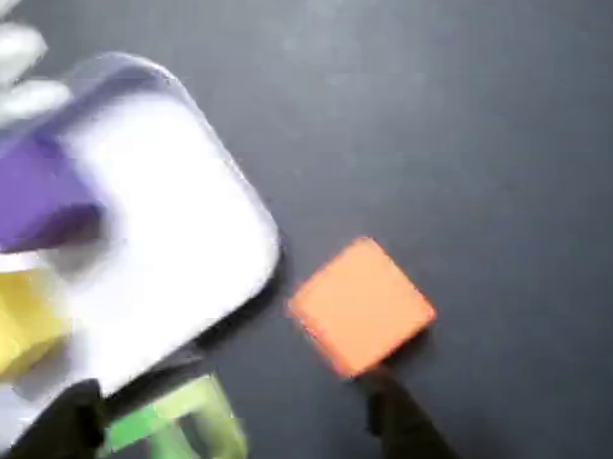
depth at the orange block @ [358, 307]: 12.3 cm.
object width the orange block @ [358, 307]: 3.2 cm.
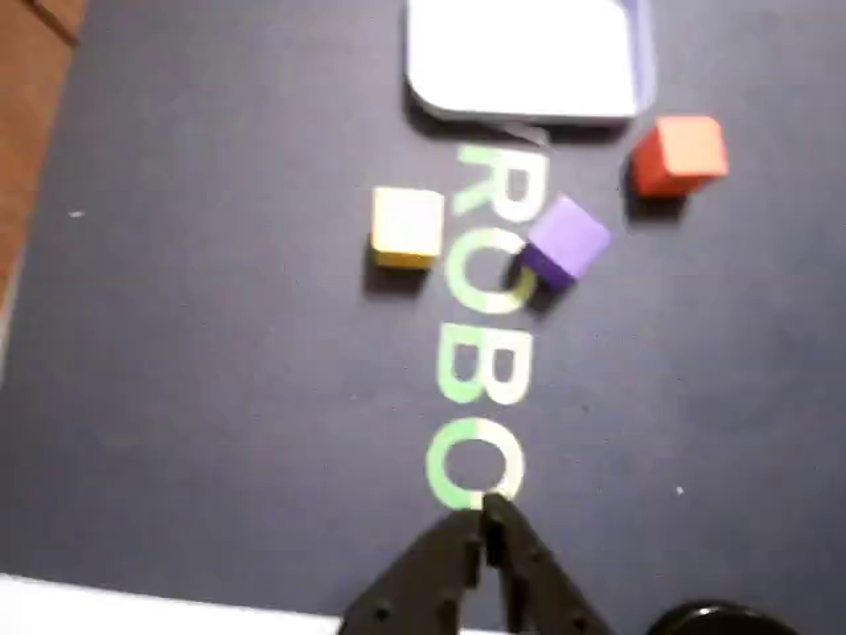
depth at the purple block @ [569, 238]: 20.7 cm.
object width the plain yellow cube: 3.1 cm.
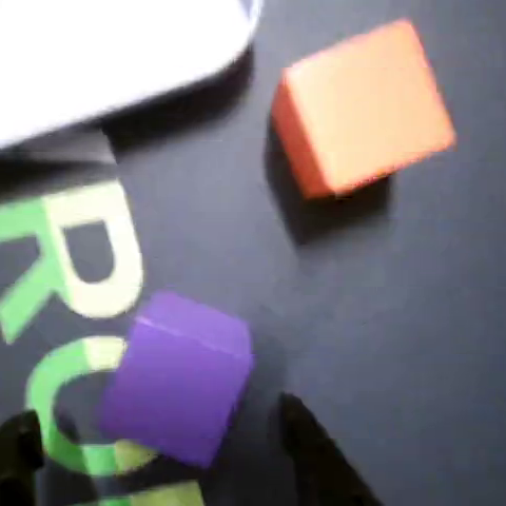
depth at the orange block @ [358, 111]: 8.1 cm.
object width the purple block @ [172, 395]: 3.0 cm.
